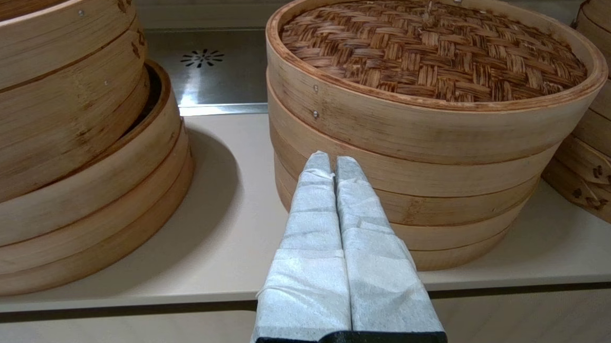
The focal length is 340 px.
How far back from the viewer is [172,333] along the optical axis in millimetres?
317

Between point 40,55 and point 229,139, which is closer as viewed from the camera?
point 40,55

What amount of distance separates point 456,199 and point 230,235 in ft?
0.68

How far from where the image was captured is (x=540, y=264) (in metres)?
0.32

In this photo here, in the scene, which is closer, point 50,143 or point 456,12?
point 50,143

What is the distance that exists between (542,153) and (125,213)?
0.34m

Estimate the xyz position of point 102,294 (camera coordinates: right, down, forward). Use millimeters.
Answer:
(-178, 108, 293)

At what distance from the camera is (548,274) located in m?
0.32

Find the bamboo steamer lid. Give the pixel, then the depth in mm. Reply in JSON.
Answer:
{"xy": [430, 49], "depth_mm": 265}

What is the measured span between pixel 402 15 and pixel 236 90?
12.66 inches

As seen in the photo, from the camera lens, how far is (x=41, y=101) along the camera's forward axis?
0.714 feet

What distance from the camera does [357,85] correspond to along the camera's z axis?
0.750 feet

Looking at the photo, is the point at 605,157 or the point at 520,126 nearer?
the point at 520,126

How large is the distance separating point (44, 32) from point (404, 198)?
262 mm

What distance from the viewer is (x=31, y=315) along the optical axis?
296 mm

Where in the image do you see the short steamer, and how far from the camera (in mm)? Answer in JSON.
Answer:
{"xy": [417, 195], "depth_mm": 259}

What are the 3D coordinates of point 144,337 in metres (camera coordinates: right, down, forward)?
(-0.153, 0.158, 0.318)

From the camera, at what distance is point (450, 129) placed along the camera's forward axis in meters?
0.22

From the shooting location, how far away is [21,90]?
206 mm
